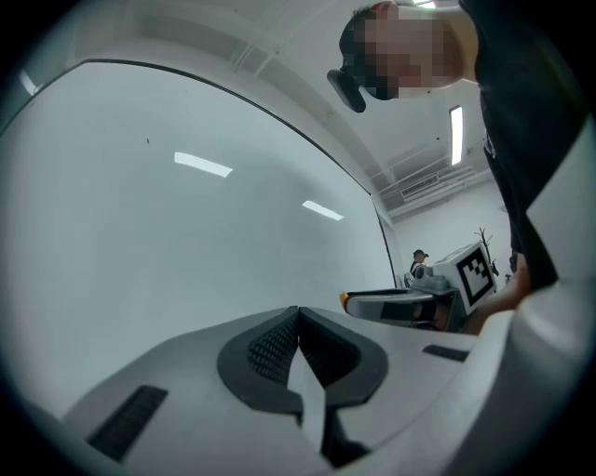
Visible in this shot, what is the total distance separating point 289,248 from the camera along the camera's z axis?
0.687ft

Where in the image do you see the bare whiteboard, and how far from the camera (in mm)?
(186,215), 128 mm

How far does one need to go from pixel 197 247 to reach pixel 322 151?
47.3 centimetres

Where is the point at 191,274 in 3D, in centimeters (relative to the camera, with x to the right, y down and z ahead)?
(-10.6, 3.6, 11.7)

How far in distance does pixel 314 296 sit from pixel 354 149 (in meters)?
2.87

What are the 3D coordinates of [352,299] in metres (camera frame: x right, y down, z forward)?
(0.065, 0.075, 0.156)

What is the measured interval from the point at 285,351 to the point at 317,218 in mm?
235

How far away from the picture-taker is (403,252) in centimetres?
305.0

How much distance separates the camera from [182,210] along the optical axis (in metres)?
0.13

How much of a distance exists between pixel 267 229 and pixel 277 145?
0.672 ft

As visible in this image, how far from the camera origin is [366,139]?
195.3 cm

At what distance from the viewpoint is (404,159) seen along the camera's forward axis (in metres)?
2.24

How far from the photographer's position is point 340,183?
43.1cm

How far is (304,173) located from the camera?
1.003 ft

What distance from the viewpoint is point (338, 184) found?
1.374 feet

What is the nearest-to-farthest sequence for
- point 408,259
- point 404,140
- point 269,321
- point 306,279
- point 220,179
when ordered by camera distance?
point 269,321 < point 220,179 < point 306,279 < point 404,140 < point 408,259

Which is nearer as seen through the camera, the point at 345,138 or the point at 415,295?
the point at 415,295

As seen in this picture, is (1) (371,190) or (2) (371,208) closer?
(2) (371,208)
